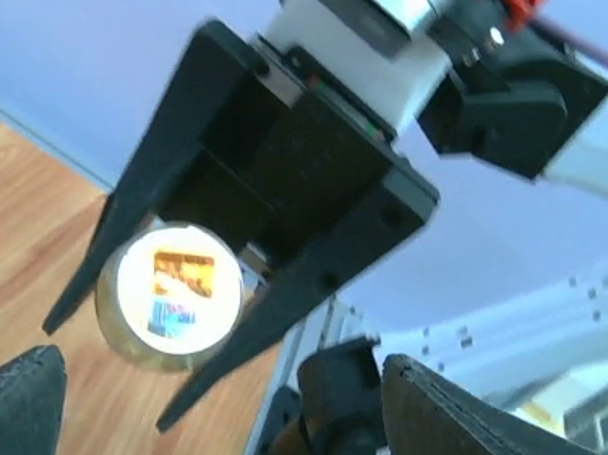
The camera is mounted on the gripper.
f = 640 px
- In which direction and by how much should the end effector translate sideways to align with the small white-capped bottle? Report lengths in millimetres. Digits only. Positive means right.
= -15
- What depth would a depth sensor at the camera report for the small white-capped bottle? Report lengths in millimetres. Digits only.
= 185
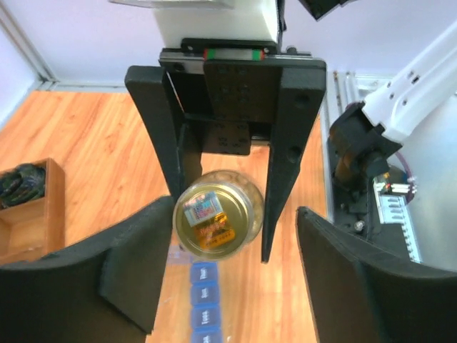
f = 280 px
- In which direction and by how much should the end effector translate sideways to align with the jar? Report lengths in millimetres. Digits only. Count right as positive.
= -6
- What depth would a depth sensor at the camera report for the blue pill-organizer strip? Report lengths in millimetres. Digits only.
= 377
